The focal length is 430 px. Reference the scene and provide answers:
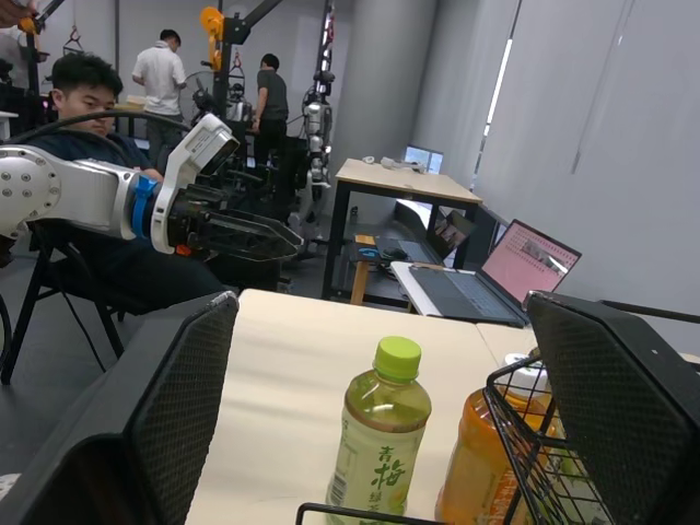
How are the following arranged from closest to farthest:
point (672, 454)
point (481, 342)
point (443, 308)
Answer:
point (672, 454) → point (481, 342) → point (443, 308)

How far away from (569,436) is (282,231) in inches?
11.75

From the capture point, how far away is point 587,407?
0.079 m

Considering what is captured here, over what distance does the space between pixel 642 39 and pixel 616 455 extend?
1.269m

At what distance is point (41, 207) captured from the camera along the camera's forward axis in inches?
12.76

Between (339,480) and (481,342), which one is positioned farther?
(481,342)

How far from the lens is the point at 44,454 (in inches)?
2.10

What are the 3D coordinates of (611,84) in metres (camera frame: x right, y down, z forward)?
(0.673, -0.465, 1.088)

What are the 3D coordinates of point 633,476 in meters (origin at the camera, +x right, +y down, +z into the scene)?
(0.046, 0.034, 0.068)

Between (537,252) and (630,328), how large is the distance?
1156 millimetres

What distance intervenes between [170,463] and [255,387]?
41.4 cm

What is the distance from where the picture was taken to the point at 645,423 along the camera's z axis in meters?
0.065

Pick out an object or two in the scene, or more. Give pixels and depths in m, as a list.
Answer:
- laptop (492,284): 1.251 m

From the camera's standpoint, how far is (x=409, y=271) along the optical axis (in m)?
1.291

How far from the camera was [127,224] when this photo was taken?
0.365 metres

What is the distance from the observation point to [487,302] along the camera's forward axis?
1143mm

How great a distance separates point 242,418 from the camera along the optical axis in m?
0.416
